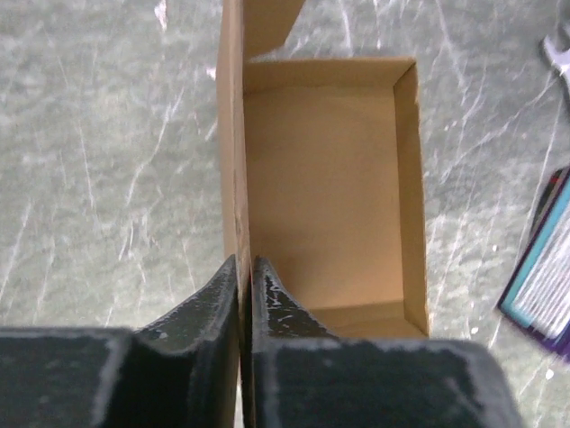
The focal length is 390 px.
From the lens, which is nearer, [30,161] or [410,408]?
[410,408]

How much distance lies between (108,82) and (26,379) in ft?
1.351

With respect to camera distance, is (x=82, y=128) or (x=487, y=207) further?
(x=487, y=207)

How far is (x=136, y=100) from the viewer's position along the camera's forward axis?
38.6 centimetres

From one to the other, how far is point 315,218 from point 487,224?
0.196 m

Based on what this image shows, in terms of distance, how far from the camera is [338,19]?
417mm

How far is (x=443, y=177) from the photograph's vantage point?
43.6 centimetres

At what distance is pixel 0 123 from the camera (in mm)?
366

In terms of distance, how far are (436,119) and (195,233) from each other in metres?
0.288

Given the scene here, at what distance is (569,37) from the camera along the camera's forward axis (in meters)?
0.456

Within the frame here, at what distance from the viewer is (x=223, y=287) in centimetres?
10.4

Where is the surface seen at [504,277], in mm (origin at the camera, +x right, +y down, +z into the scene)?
(247, 72, 447)

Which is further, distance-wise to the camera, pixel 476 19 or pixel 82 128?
pixel 476 19

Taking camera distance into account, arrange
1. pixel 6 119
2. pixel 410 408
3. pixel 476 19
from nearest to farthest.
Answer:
pixel 410 408
pixel 6 119
pixel 476 19

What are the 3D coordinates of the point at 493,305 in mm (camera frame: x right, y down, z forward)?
(233, 102, 445)

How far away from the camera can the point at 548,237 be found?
0.792 feet

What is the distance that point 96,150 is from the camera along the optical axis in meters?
0.380

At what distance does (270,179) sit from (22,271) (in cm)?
26.5

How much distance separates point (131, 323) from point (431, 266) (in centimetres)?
32.6

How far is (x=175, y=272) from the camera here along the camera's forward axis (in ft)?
1.288

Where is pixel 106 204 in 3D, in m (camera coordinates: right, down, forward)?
(-0.180, -0.010, 0.382)

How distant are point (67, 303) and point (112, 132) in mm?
178

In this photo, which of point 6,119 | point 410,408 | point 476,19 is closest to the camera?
point 410,408
